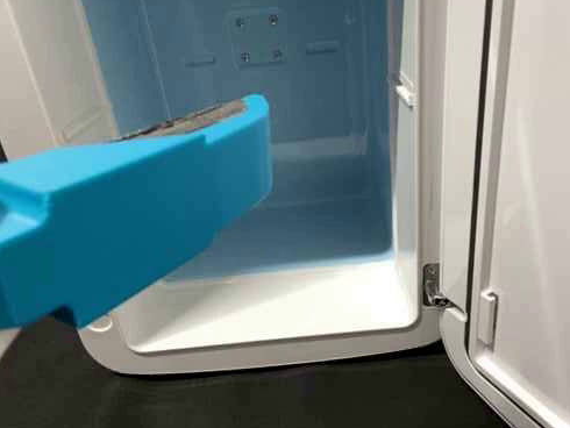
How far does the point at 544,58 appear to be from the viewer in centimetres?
22.1

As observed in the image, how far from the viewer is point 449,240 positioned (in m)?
0.314

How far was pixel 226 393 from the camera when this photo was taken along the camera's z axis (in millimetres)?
370

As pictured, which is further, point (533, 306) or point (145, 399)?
point (145, 399)

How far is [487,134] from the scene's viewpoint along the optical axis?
26.1 centimetres

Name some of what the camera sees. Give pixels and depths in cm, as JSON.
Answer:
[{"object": "blue chamber", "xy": [315, 106], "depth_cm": 48.5}]

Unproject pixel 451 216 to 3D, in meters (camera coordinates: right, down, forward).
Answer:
(0.102, 0.002, 0.305)

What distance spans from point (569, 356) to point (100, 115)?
0.322 metres

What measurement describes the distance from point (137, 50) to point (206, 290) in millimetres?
207

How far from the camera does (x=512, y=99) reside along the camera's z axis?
244 millimetres

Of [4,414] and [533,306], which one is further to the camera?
[4,414]

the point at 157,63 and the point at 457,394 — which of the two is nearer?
the point at 457,394

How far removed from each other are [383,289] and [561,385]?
15.5 cm

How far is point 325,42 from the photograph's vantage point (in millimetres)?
458

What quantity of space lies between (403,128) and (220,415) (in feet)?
0.762

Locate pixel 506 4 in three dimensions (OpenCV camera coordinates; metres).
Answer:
(0.102, -0.097, 0.230)

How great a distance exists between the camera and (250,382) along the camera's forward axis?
375mm

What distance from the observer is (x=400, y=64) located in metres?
0.326
